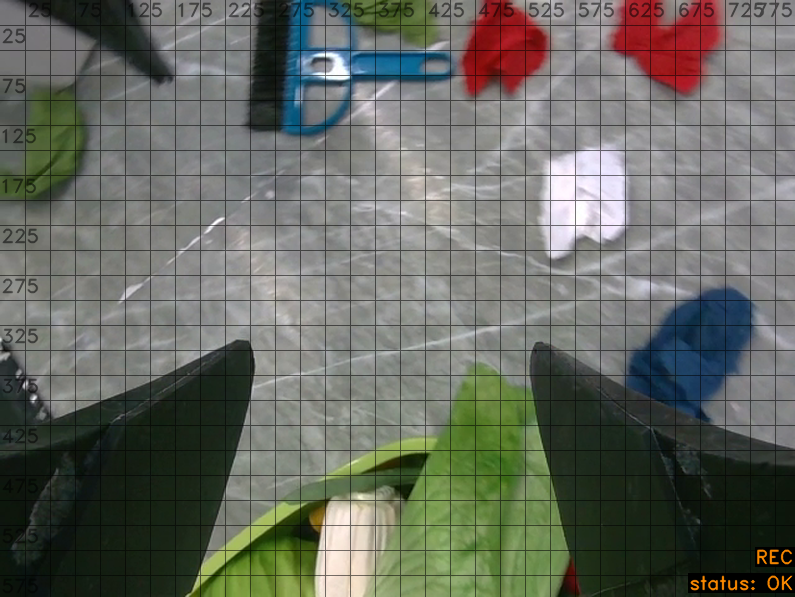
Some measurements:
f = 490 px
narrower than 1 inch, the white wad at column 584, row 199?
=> nope
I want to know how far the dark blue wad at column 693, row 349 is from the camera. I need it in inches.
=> approx. 12.6 inches
